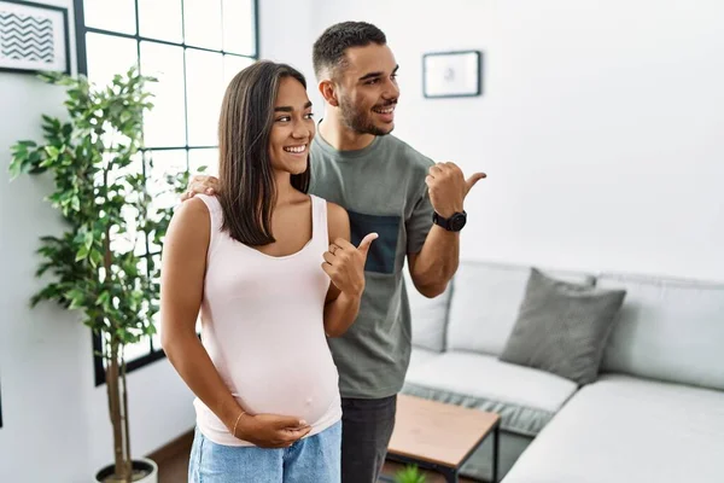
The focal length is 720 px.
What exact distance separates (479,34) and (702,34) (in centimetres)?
101

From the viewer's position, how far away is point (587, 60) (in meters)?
3.33

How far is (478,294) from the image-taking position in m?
3.46

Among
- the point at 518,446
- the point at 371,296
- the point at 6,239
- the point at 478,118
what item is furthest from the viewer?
the point at 478,118

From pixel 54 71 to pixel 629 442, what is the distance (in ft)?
7.58

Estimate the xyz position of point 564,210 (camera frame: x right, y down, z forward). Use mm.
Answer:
(976, -149, 3475)

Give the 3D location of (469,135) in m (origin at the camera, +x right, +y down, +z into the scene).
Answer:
(0.55, -0.54, 3.65)

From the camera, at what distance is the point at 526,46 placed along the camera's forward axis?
3453mm

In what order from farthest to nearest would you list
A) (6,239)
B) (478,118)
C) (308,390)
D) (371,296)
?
(478,118) > (6,239) > (371,296) > (308,390)

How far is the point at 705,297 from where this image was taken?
3.01 m

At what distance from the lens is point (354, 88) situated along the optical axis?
150cm

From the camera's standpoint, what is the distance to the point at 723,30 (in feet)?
9.96

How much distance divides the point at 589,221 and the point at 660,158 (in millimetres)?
424

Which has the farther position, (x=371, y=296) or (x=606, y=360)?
(x=606, y=360)

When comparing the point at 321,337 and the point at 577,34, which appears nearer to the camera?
the point at 321,337

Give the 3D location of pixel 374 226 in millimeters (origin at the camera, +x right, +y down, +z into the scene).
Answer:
(26, -31, 1503)

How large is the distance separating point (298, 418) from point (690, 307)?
2.33m

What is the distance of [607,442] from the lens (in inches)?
94.2

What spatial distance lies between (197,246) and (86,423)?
189 cm

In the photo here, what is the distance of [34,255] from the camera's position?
248 cm

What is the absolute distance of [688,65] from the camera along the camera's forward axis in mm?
3131

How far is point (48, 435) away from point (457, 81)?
7.97 feet
